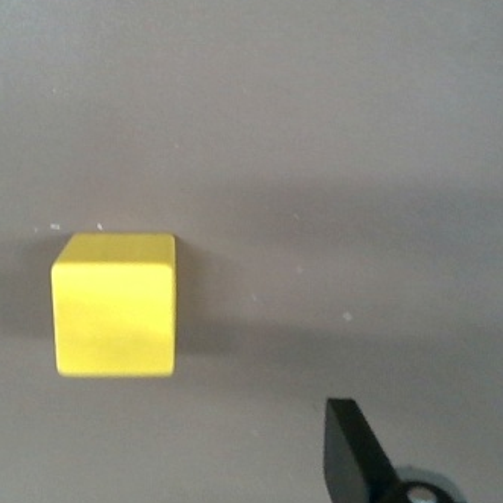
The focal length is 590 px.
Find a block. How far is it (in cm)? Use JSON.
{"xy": [116, 304], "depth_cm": 24.4}
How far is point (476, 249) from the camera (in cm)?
28.8
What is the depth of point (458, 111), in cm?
27.3
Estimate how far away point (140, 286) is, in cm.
24.3
